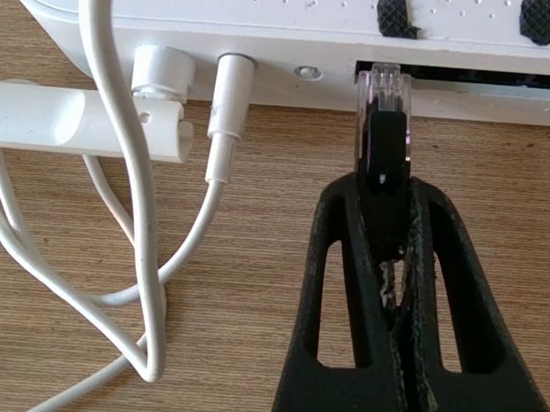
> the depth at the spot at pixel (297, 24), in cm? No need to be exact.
Approximately 14 cm.
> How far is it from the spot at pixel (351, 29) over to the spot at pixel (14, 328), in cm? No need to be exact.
Approximately 12 cm.
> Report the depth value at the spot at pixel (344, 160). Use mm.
Approximately 166 mm.
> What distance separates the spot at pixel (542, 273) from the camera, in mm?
Approximately 150 mm.
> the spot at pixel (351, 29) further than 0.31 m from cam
No.
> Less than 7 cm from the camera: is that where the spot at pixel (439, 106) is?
No.
